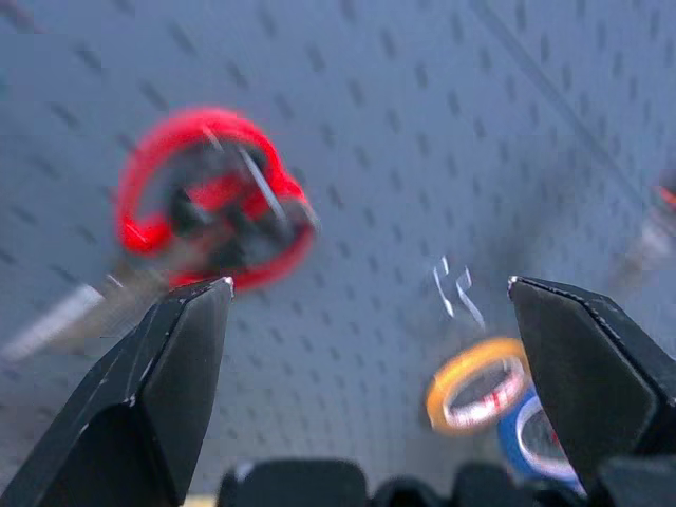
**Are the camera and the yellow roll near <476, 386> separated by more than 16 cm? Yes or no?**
Yes

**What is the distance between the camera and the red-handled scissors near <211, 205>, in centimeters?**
It's roughly 17.9 cm from the lens.

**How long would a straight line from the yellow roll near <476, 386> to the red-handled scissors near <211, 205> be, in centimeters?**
Looks like 27.5 cm.

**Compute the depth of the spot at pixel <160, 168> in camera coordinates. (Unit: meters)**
About 0.170 m from the camera.

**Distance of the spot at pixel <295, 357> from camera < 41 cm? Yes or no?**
Yes

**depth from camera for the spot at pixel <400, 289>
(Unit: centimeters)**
26.4 cm.

